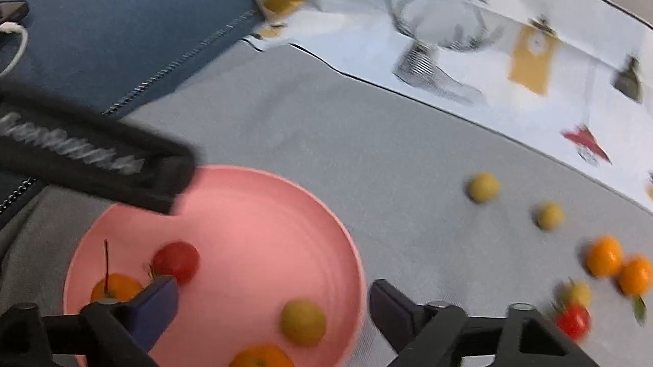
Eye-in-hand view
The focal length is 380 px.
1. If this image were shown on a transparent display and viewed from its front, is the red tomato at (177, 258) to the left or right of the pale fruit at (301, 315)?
left
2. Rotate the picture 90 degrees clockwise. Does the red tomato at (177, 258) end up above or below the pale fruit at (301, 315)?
above
